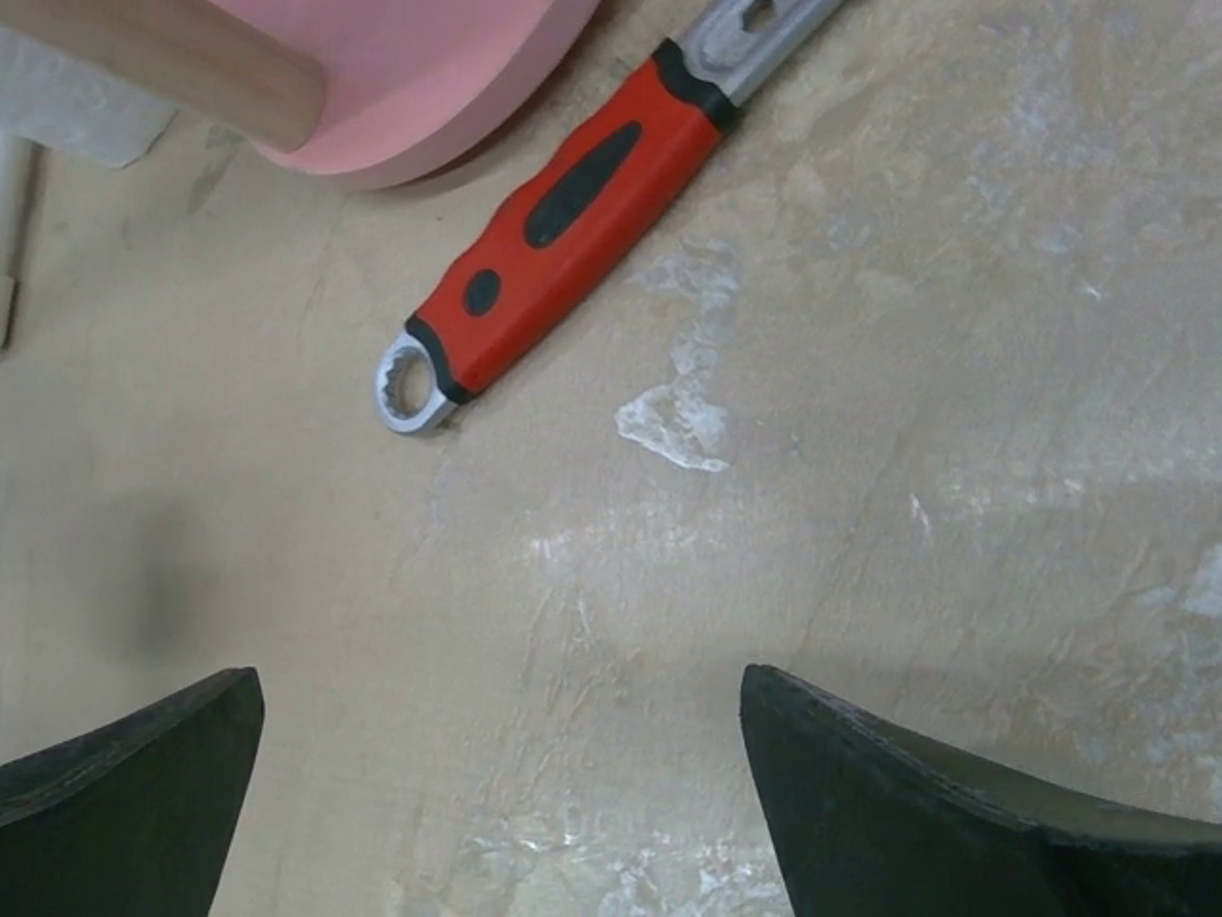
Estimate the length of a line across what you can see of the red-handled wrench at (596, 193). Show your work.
Actual size: about 3.2 cm
Edges: (557, 154), (640, 236)
Size in pixels = sqrt((640 - 557)^2 + (236 - 154)^2) = 117 px
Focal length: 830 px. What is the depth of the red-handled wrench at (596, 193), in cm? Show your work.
Distance from the camera = focal length * actual size / size in pixels = 830 * 3.2 / 117 = 22.7 cm
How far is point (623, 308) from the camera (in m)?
0.22
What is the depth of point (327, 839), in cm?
28.0
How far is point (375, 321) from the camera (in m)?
0.28
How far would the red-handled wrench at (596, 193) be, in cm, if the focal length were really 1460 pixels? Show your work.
Distance from the camera = focal length * actual size / size in pixels = 1460 * 3.2 / 117 = 39.9 cm
